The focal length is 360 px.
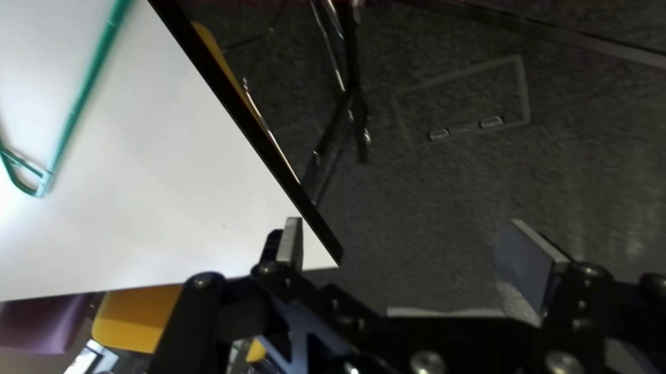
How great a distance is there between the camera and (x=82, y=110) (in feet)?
1.09

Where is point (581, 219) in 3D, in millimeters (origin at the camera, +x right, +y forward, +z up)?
(846, 1186, -110)

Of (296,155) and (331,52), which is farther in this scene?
(296,155)

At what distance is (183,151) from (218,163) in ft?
0.12

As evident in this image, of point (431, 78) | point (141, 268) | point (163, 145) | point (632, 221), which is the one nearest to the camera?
point (163, 145)

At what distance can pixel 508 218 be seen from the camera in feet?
4.13

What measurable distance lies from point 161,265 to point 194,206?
0.17m

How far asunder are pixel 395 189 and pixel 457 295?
0.69 metres

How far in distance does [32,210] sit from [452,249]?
133.0 centimetres

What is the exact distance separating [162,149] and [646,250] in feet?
5.03

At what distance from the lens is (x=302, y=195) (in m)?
0.36

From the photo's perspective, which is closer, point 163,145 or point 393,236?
point 163,145

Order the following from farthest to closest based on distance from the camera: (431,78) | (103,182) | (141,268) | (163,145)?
(431,78) > (141,268) > (103,182) > (163,145)

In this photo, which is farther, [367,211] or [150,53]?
[367,211]

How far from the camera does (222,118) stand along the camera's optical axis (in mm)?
298

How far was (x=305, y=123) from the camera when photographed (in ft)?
3.92

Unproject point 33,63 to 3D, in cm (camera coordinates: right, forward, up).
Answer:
(-25.6, 31.0, 10.8)

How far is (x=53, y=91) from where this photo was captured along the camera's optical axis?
1.070 feet

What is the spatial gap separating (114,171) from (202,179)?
0.11 metres

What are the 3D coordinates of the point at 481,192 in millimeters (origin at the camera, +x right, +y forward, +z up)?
(520, 1208, -20)

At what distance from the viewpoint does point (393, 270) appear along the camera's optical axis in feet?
5.31

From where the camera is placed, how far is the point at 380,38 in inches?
37.47

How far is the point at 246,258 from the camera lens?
439mm
